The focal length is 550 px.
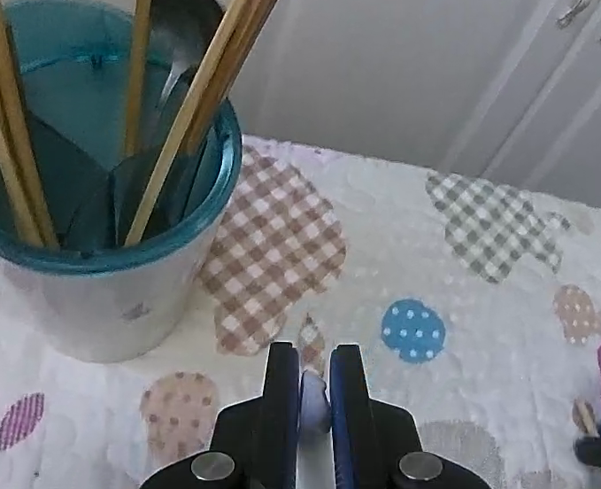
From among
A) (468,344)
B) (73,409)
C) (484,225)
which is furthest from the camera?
(484,225)

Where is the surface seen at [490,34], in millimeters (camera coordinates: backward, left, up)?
(-609, -234, 259)

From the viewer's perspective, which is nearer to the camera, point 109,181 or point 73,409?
point 109,181

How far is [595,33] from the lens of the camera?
0.59 metres

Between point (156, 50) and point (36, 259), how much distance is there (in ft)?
0.36

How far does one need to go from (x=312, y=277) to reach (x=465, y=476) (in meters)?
0.25

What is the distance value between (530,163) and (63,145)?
0.76 meters

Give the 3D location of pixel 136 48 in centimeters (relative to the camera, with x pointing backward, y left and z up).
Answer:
(-21.9, 7.2, 8.5)

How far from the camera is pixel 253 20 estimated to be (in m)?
0.20

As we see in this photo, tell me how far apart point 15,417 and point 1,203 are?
0.359 ft

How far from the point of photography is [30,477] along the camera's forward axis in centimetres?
22.2

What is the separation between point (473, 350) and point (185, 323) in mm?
175

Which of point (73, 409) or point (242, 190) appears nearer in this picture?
point (73, 409)

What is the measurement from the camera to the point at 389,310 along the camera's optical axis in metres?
0.33

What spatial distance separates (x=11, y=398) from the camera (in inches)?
9.50

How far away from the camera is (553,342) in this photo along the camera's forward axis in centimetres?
34.1

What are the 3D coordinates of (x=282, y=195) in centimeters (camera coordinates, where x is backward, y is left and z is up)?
(-35.3, 1.1, 3.2)

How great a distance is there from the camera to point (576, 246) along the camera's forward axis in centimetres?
39.7

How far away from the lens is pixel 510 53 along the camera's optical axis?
0.63 m

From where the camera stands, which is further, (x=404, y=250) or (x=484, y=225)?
(x=484, y=225)

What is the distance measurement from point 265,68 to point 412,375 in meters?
0.48

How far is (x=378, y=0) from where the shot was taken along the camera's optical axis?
576 mm

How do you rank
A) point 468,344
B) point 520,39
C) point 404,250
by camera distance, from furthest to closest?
point 520,39 > point 404,250 > point 468,344
